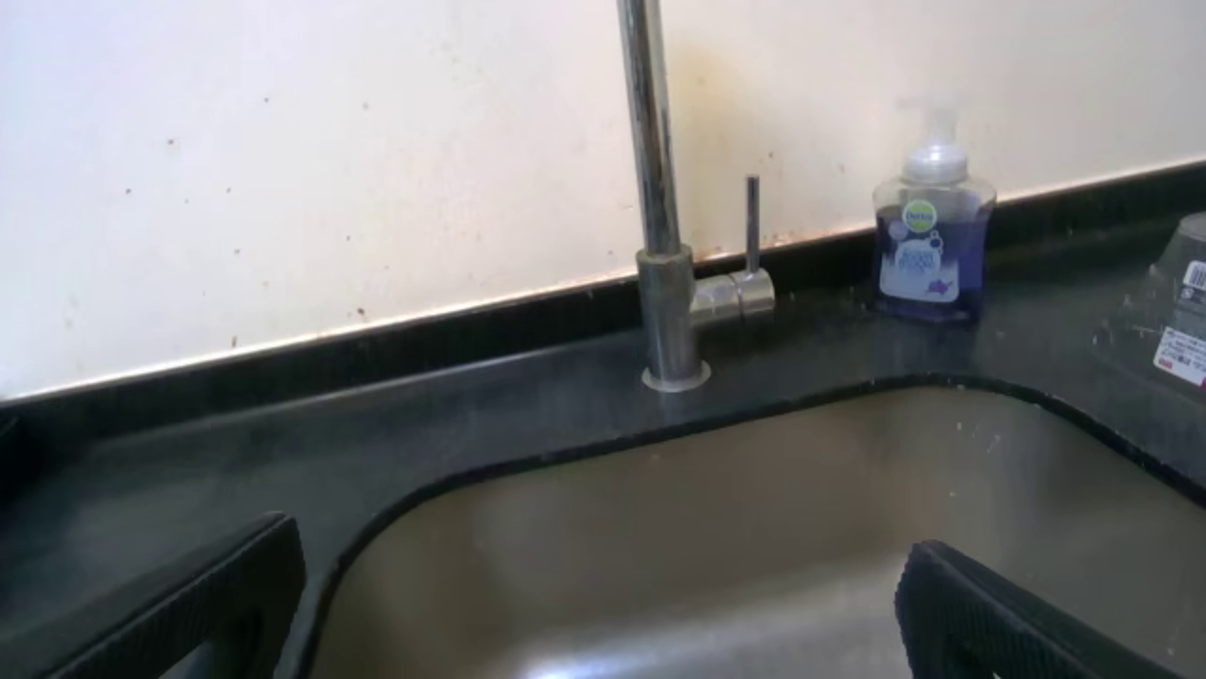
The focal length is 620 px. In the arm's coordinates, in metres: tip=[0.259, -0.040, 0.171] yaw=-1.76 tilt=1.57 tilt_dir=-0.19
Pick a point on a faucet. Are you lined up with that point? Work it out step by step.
Faucet: at (651, 191)
Where the gripper would land if it went straight down: below the image
Gap right in the image ≈ 0.022 m
Gap up in the image ≈ 0.299 m
Image right, in the arm's axes = (cos(yaw), sin(yaw)) = (cos(-1.76), sin(-1.76)) = (-0.188, -0.982)
Image up, in the arm's axes = (-sin(yaw), cos(yaw)) = (0.982, -0.188)
Move = gap right × image right + gap up × image up = 0.022 × (-0.188, -0.982) + 0.299 × (0.982, -0.188) = (0.289, -0.078) m
Goal = tip + move = (0.259, -0.040) + (0.289, -0.078) = (0.548, -0.118) m
Length of the move = √(0.289² + (-0.078)²) = 0.299 m
Lined up (within 0.02 m)? 0.299 ≥ 0.02, so no
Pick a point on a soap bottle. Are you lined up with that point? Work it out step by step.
Soap bottle: at (931, 234)
Where the gripper would land if it went straight down: below the image
Gap right in the image ≈ 0.214 m
Gap up in the image ≈ 0.350 m
Image right, in the arm's axes = (cos(yaw), sin(yaw)) = (cos(-1.76), sin(-1.76)) = (-0.188, -0.982)
Image up, in the arm's axes = (-sin(yaw), cos(yaw)) = (0.982, -0.188)
Move = gap right × image right + gap up × image up = 0.214 × (-0.188, -0.982) + 0.350 × (0.982, -0.188) = (0.303, -0.276) m
Goal = tip + move = (0.259, -0.040) + (0.303, -0.276) = (0.562, -0.316) m
Length of the move = √(0.303² + (-0.276)²) = 0.410 m
Lined up (within 0.02 m)? 0.410 ≥ 0.02, so no
